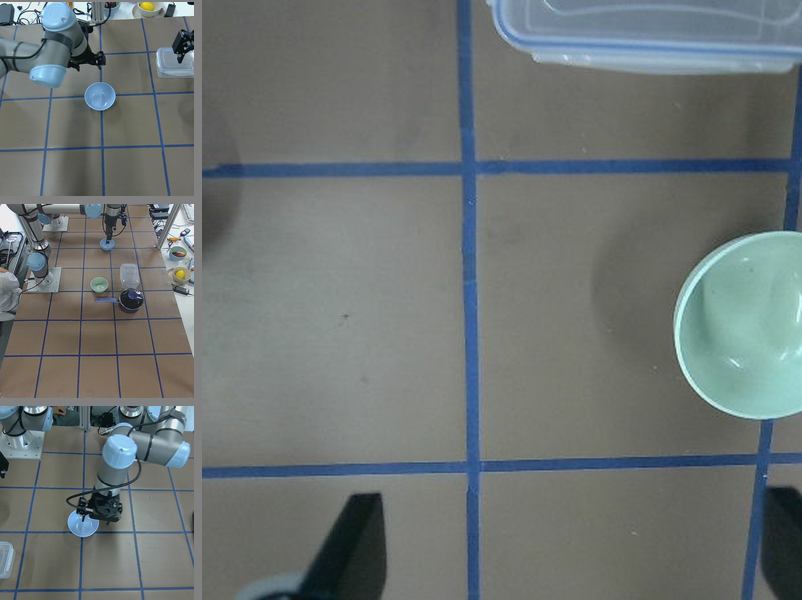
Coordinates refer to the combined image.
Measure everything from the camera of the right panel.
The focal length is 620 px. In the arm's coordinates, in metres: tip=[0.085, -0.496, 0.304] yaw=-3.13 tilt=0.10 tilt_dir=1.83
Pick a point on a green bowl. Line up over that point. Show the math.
Green bowl: pixel (771, 322)
Where the gripper would land: (529, 279)
Error right in the picture ≈ 0.185 m
Error up in the picture ≈ -0.038 m
Picture right, in the arm's axes = (cos(yaw), sin(yaw)) = (cos(-3.13), sin(-3.13)) = (-1.000, -0.012)
Picture up, in the arm's axes = (-sin(yaw), cos(yaw)) = (0.012, -1.000)
Move = error right * picture right + error up * picture up = 0.185 * (-1.000, -0.012) + (-0.038) * (0.012, -1.000) = (-0.185, 0.036) m
Target = tip + move = (0.085, -0.496) + (-0.185, 0.036) = (-0.100, -0.460) m
Length of the move = sqrt((-0.185)^2 + 0.036^2) = 0.188 m
Lined up before the move (within 0.02 m)? 0.188 >= 0.02, so no
